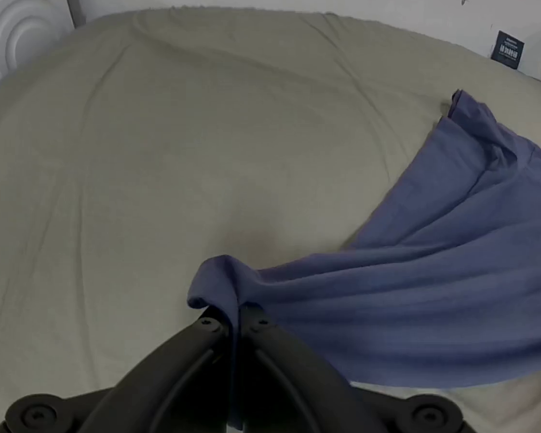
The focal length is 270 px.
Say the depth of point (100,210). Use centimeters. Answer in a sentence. The camera is separated from point (100,210) by 23.3 cm.
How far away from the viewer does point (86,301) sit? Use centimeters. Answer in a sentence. The depth of point (86,301) is 18.3 cm.
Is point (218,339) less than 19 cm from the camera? yes
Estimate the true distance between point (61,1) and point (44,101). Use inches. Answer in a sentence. The Euclidean distance from point (61,1) to point (44,101) measures 31.3 in.
